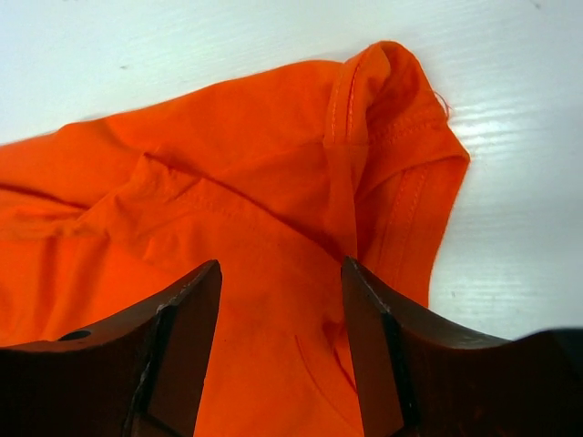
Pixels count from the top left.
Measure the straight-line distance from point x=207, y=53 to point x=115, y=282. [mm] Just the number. 167
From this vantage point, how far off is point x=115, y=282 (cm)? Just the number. 25.4
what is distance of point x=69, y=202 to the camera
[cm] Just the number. 24.0
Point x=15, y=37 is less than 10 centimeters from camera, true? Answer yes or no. no
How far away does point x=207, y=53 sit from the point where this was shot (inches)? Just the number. 8.4
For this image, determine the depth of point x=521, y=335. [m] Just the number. 0.190
